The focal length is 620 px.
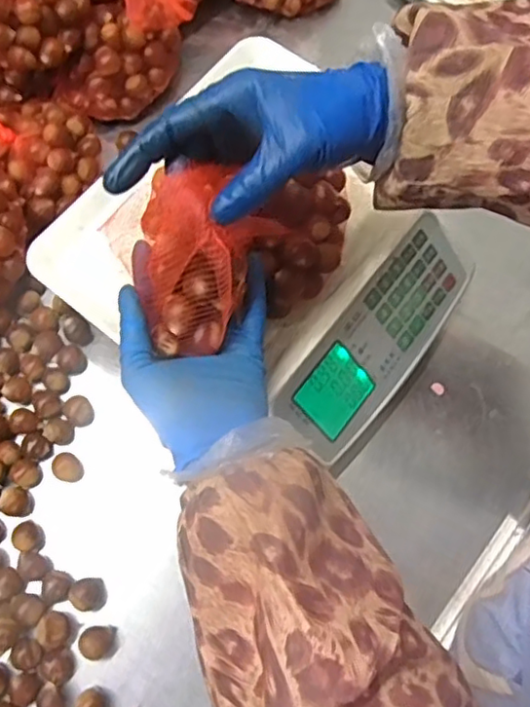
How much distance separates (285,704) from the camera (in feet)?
0.872

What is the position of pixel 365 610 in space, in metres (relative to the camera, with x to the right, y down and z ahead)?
(0.045, 0.119, 0.295)

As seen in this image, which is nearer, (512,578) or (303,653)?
(303,653)

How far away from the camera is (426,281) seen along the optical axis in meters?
0.509

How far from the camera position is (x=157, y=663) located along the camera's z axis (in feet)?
1.451

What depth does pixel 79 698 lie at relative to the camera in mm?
417

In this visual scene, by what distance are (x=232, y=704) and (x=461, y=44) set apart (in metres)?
0.336

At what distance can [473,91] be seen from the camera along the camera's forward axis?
11.97 inches

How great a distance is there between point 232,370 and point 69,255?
0.170 m

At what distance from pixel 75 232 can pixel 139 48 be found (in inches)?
8.38

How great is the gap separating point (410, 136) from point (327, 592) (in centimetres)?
22.1

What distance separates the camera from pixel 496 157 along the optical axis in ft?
1.023

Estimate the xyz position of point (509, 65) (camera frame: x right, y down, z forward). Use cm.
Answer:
(11.2, -13.5, 30.1)

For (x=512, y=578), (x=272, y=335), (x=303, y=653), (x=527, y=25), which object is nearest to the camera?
(x=303, y=653)

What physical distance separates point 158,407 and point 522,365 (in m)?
0.338

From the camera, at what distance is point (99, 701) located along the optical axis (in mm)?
418

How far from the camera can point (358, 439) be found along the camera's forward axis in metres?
0.490

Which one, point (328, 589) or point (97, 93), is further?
point (97, 93)

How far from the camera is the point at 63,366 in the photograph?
49.9 centimetres

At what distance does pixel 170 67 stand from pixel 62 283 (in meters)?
0.262

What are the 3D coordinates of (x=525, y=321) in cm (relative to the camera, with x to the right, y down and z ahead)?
(21.6, -2.7, 54.9)

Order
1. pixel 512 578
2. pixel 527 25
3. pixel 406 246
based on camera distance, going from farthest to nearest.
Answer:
pixel 406 246 → pixel 512 578 → pixel 527 25

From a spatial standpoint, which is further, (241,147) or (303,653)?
(241,147)
